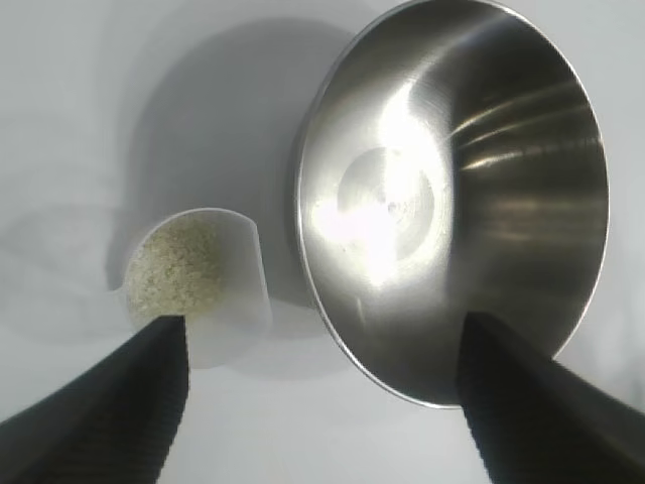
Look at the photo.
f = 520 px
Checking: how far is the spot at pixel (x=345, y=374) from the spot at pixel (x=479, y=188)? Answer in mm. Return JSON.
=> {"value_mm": 160}
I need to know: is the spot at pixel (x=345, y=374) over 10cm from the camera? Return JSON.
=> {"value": true}
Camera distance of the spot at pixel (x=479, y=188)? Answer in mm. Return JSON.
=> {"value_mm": 364}
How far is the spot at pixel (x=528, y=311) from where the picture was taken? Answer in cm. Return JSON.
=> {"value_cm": 33.0}
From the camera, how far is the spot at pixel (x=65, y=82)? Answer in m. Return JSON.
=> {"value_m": 0.281}
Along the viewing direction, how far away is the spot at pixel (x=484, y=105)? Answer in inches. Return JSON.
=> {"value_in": 13.3}
